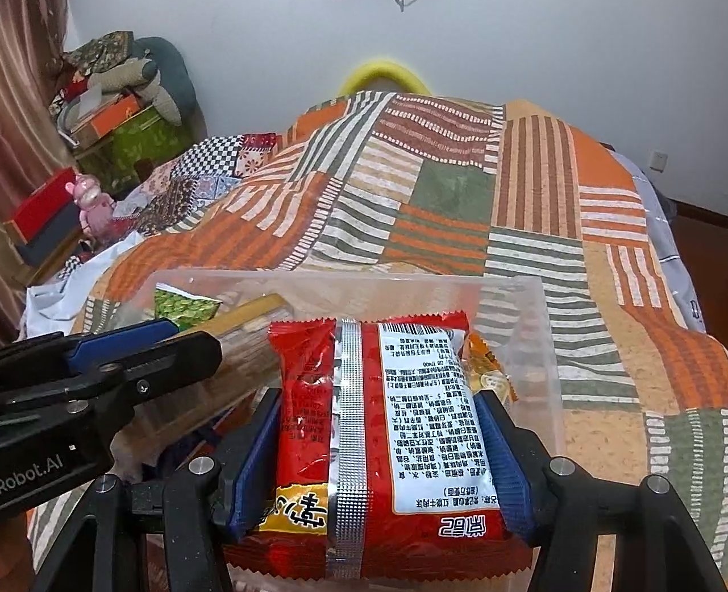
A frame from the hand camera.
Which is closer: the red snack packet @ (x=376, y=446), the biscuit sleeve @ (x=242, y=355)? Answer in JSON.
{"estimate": "red snack packet"}
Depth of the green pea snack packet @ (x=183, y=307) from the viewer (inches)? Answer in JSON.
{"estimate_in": 7.5}
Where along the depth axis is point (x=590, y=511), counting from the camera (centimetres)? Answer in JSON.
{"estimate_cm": 5.2}
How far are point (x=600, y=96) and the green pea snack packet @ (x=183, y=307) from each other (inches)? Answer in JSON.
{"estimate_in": 62.7}
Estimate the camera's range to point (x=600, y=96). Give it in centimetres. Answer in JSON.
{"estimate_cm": 102.3}
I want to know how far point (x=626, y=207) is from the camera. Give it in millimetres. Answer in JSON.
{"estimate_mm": 374}
